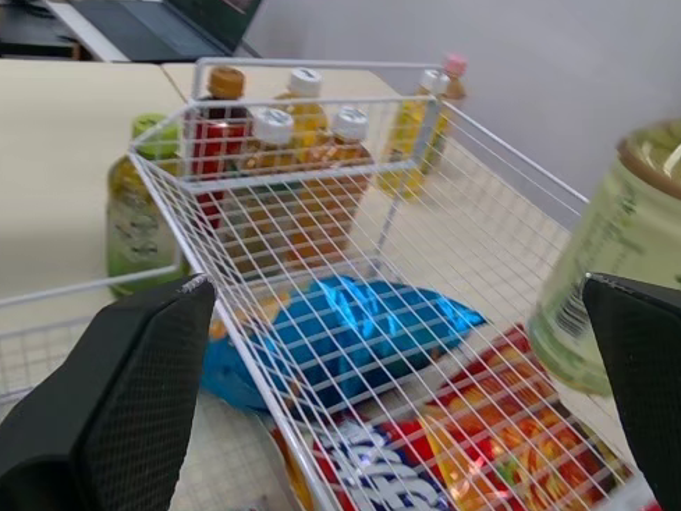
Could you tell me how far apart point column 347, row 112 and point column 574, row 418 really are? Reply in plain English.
Approximately 10.7 in.
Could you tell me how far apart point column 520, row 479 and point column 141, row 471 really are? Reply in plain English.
Approximately 9.5 in.
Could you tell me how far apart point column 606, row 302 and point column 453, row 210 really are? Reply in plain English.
Approximately 21.8 in.
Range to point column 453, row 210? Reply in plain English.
Its depth is about 25.1 in.
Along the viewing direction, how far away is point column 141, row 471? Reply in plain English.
Estimated at 2.8 in.
